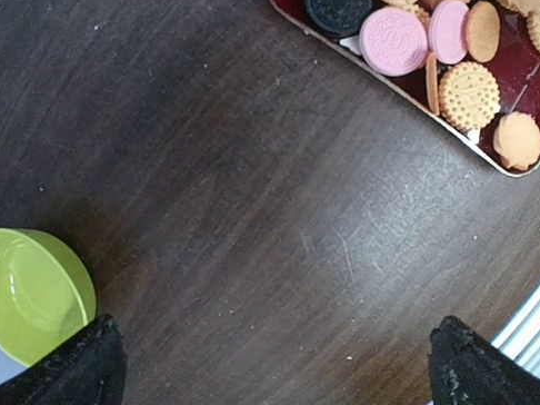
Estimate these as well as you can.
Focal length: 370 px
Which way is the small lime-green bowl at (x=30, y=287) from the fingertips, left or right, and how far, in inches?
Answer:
Approximately 7.8 inches left.
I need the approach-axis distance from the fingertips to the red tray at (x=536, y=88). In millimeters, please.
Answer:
179 millimeters.
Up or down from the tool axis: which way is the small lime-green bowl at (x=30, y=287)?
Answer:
Go down.
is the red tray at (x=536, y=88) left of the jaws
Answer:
No.
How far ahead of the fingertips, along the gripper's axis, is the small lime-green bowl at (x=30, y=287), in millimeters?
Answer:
112 millimeters more.
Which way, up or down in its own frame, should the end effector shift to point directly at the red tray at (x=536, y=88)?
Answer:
You'd move up.
